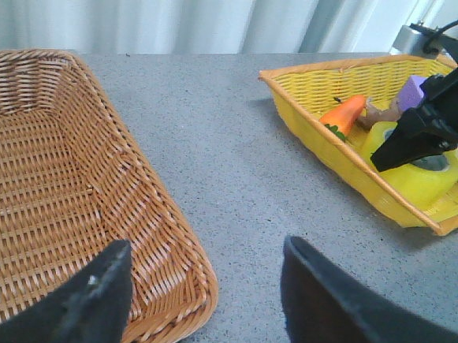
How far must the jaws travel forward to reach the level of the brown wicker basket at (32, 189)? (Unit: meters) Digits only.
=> 0.217
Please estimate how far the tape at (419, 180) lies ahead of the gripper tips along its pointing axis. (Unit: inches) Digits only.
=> 11.2
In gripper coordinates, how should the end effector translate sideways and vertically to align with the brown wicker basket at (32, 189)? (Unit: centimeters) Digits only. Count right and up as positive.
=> [-14.7, -6.0]
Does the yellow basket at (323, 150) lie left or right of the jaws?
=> right
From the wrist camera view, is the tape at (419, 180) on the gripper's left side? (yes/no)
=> no
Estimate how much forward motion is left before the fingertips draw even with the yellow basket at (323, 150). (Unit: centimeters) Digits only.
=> 32.8
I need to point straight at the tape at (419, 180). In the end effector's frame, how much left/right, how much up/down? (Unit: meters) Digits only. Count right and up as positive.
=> [0.230, -0.080]
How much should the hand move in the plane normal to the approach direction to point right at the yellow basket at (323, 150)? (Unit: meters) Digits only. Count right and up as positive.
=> [0.139, -0.059]
